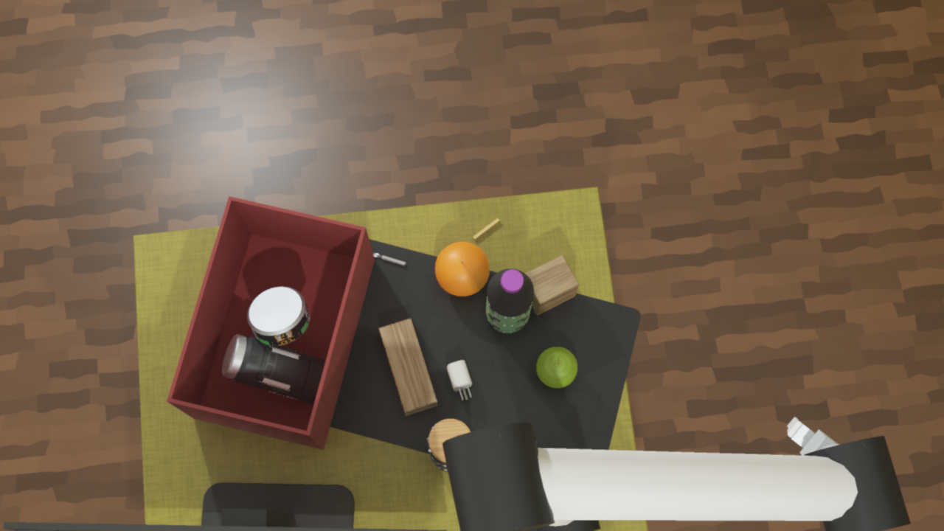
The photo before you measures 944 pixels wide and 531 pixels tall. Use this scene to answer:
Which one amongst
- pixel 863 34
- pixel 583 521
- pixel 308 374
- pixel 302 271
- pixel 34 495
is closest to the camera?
pixel 583 521

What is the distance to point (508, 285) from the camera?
166.0 cm

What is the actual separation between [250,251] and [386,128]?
35.70 inches

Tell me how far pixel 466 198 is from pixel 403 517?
1.045 meters

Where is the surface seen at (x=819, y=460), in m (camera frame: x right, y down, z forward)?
(0.367, 0.206, 1.292)

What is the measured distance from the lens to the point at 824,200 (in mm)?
2691

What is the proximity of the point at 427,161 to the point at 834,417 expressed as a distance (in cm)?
102.9

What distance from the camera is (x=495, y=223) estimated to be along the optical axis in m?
1.892

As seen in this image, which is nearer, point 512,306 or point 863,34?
point 512,306

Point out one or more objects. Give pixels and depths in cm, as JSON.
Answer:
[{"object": "can", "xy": [278, 316], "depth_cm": 173.4}, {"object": "block", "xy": [552, 285], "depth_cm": 179.5}]

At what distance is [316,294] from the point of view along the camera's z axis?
1865mm

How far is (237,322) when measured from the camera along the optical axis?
1.853 metres

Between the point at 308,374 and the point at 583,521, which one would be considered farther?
the point at 308,374

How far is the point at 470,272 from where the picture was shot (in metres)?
1.804

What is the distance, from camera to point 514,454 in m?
1.127

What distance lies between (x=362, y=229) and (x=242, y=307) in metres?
0.267

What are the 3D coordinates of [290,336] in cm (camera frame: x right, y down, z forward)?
(-25.7, 10.1, 173.1)

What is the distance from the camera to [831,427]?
2561 mm
